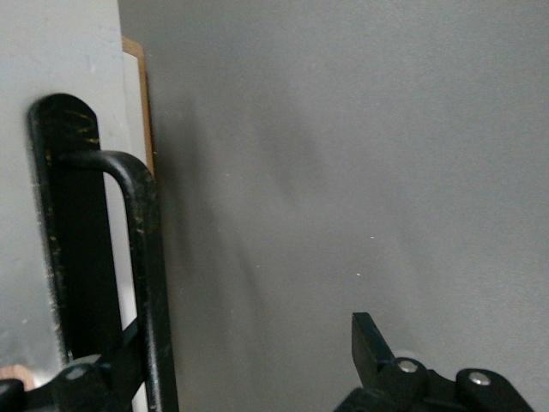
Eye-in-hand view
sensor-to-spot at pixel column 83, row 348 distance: 0.142 meters.
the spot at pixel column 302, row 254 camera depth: 0.273 meters.
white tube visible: No.
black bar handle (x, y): column 145, row 283
